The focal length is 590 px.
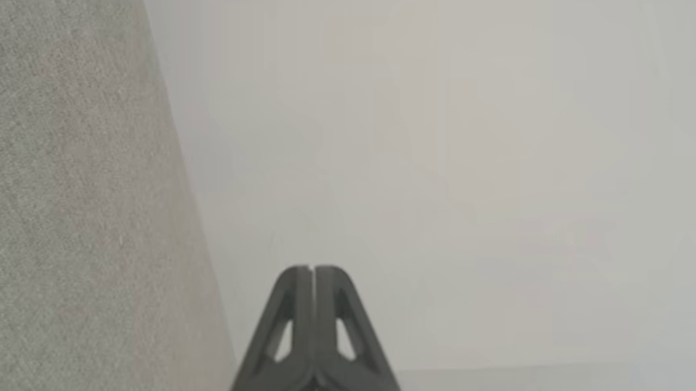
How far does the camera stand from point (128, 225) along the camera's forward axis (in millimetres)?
325

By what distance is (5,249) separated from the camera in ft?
0.687

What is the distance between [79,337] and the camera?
25.4 centimetres

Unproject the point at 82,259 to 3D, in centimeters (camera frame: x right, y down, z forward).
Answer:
(-12.5, 3.0, 26.8)

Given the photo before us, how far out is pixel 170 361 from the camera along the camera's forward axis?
0.363 metres

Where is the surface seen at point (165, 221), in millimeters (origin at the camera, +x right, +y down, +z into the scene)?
(-124, 17, 391)

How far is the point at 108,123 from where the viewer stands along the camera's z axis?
31.8 centimetres

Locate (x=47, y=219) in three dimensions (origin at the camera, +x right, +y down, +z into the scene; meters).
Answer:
(-0.127, 0.010, 0.240)

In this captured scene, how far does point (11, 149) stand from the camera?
0.220m

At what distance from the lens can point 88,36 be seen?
1.010ft

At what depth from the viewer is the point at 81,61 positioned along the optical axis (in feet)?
0.966

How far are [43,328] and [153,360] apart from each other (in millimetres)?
116

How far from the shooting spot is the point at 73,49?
288 mm
